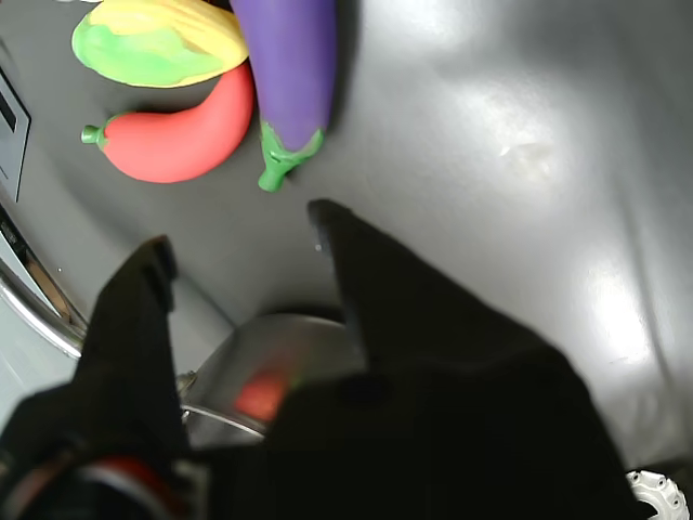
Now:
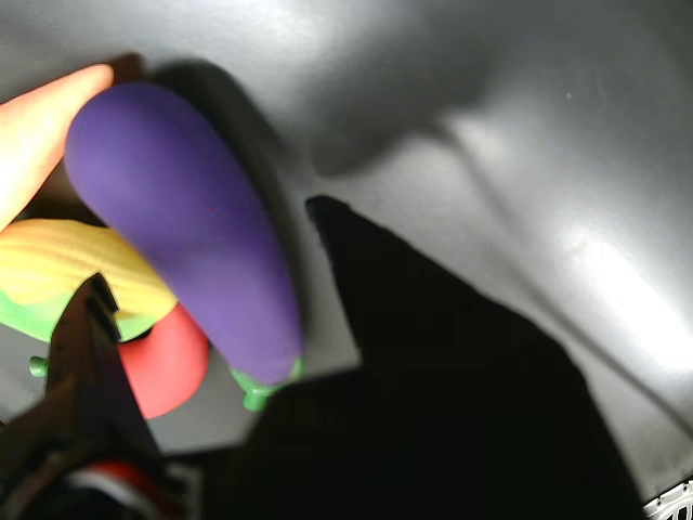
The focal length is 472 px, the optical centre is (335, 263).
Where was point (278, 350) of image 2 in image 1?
[309, 112]
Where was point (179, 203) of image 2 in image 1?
out of view
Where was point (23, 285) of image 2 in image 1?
[128, 21]
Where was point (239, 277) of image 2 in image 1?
[303, 32]
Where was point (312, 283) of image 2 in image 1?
[352, 81]
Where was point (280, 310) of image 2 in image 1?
[323, 75]
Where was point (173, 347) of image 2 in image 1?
[223, 107]
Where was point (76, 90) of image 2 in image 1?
out of view
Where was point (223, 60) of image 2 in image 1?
out of view
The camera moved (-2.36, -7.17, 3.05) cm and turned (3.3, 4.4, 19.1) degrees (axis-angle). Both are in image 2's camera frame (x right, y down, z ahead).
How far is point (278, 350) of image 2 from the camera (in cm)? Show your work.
Same point in image 1: (309, 112)
Lens distortion: too large to triangulate
Depth ≈ 15.6 cm
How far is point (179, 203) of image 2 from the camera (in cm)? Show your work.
Same point in image 1: out of view, so can't triangulate
Depth ≈ 11.5 cm
